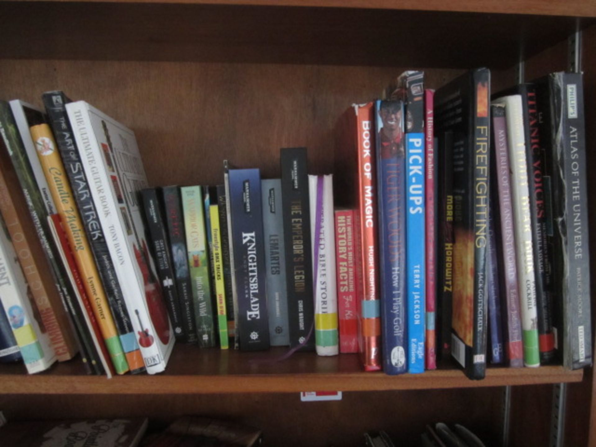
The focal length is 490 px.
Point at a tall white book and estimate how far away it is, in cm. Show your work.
Position in the image: (523, 226)
Edge pixels: (511, 95), (533, 366)
Apparent size = √((533 - 511)² + (366 - 95)²) = 272 px
Physical size ≈ 27.9 cm
Depth = focal length · physical size / apparent size = 490 · 27.9 / 272 = 50.3 cm
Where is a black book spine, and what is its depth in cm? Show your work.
Position in the image: (571, 216)
Edge pixels: (566, 73), (575, 368)
Apparent size = √((575 - 566)² + (368 - 73)²) = 295 px
Physical size ≈ 30.1 cm
Depth = focal length · physical size / apparent size = 490 · 30.1 / 295 = 50.0 cm
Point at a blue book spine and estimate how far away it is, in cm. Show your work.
Position in the image: (392, 234)
Edge pixels: (390, 101), (395, 372)
Apparent size = √((395 - 390)² + (372 - 101)²) = 271 px
Physical size ≈ 27.1 cm
Depth = focal length · physical size / apparent size = 490 · 27.1 / 271 = 49.0 cm
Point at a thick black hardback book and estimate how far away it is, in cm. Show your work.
Position in the image: (468, 211)
Edge pixels: (465, 73), (472, 378)
Apparent size = √((472 - 465)² + (378 - 73)²) = 305 px
Physical size ≈ 30.7 cm
Depth = focal length · physical size / apparent size = 490 · 30.7 / 305 = 49.3 cm
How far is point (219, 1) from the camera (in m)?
0.450
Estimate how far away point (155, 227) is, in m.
0.567
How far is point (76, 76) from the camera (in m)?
0.646
